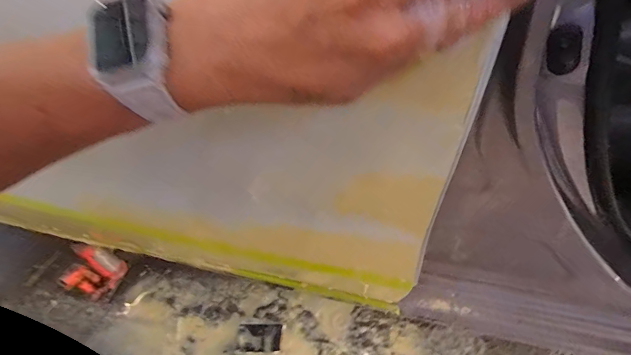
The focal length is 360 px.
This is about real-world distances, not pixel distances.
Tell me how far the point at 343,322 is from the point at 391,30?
2.856 ft

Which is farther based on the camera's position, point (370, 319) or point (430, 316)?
point (370, 319)

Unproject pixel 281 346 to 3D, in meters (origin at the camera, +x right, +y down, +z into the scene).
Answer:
(-0.083, 0.416, 0.878)

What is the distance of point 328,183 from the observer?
0.35 meters

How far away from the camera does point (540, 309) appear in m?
0.50

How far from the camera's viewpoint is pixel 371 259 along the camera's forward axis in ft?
1.38

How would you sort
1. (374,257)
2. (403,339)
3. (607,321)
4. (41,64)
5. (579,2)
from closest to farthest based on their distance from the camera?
(41,64) → (579,2) → (374,257) → (607,321) → (403,339)

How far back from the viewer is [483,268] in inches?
19.61

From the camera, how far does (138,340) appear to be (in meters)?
0.92

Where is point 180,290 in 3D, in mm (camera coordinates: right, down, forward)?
(-385, 322, 1018)

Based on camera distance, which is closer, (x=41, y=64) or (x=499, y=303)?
(x=41, y=64)

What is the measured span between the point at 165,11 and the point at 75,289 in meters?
1.09

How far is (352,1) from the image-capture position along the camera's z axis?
16.3 cm

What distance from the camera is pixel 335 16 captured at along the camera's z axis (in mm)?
167

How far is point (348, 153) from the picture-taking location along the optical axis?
12.85 inches

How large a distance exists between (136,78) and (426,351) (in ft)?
2.92

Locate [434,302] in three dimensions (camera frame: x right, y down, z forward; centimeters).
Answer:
(17.5, 18.3, 52.2)

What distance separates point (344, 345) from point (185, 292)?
1.540 feet

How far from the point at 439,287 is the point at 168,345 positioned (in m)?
0.73

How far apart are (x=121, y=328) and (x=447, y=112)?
1.02m

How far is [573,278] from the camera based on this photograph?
468 millimetres

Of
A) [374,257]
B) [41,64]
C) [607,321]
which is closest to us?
[41,64]

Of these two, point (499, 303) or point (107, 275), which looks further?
point (107, 275)
